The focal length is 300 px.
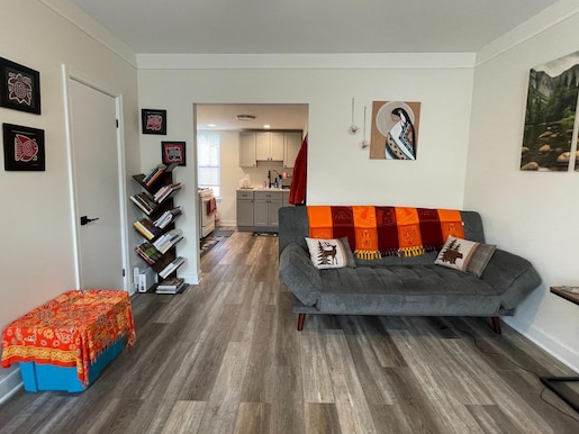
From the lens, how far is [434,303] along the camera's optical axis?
2.29 m

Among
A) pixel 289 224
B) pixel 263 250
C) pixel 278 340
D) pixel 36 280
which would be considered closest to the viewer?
pixel 36 280

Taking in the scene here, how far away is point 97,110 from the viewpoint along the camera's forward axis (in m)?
2.46

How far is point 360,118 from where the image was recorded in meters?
3.11

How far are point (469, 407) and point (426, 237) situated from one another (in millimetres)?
1504

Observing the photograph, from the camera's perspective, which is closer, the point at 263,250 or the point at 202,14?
the point at 202,14

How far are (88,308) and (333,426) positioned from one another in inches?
63.3

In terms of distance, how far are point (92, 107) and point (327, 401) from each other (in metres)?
2.79

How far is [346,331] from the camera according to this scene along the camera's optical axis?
2.51 meters

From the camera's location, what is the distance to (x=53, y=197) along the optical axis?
1992mm

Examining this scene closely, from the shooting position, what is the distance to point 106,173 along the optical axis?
261 centimetres

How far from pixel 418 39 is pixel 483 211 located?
175 cm

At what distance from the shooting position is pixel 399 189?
3.24 metres

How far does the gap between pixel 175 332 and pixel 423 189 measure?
280 centimetres

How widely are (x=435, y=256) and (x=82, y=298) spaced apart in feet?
9.66

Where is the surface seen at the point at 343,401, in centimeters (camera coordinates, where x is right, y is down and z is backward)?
(30, 104, -173)

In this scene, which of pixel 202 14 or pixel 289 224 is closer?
pixel 202 14

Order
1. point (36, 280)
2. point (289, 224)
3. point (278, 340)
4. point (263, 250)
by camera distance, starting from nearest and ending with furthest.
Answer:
point (36, 280)
point (278, 340)
point (289, 224)
point (263, 250)

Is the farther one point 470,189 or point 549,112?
point 470,189

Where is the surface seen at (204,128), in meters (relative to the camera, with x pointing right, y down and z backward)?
(-1.89, -1.96, -6.38)

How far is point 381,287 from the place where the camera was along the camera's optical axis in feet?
7.63

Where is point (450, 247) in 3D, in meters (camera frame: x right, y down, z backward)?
(1.48, 0.28, -2.75)

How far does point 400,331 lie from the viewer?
252 cm
